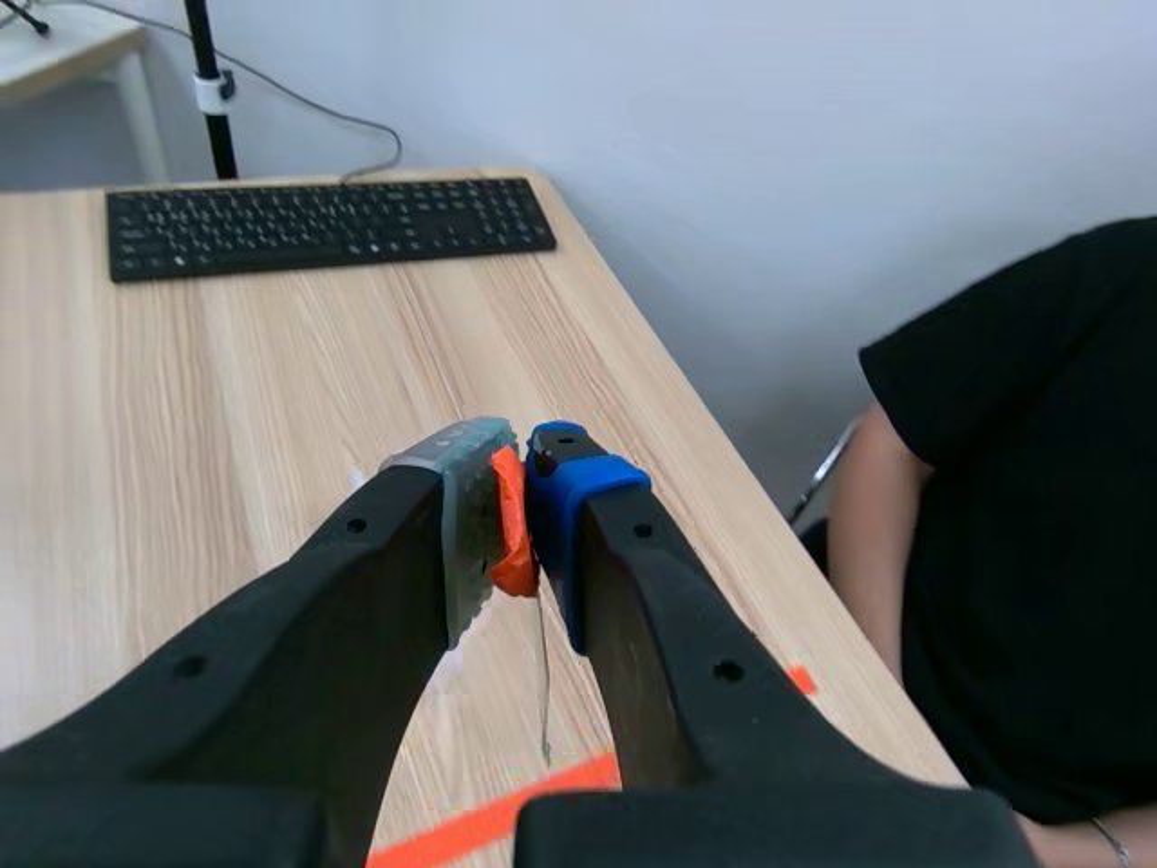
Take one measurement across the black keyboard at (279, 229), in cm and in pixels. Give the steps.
Actual size ≈ 40.8 cm
Opposite edges: (109, 237), (545, 218)
Apparent size = sqrt((545 - 109)^2 + (237 - 218)^2) = 436 px
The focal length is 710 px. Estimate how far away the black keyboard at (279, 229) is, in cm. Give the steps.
Depth = focal length * actual size / apparent size = 710 * 40.8 / 436 = 66.4 cm
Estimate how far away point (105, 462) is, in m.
0.495
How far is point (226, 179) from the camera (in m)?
0.766
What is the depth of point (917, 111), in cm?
69.0
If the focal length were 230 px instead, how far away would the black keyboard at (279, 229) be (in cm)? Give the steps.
Depth = focal length * actual size / apparent size = 230 * 40.8 / 436 = 21.5 cm
